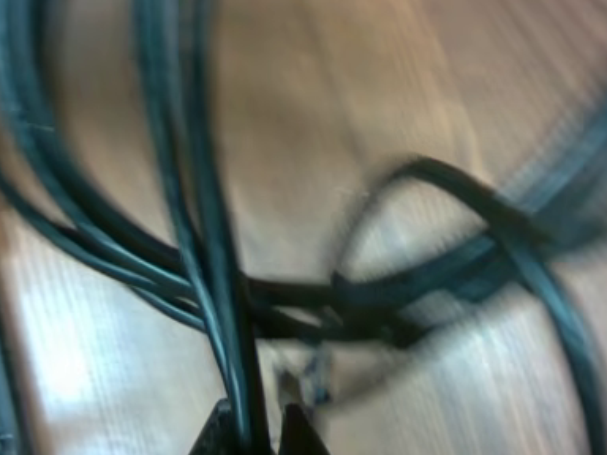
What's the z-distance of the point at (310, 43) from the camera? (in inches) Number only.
15.0
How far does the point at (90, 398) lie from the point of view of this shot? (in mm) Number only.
363
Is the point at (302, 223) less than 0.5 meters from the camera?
Yes
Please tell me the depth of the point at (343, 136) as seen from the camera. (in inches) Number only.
14.5
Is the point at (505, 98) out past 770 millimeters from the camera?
No
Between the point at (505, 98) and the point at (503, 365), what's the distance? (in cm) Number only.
18.0
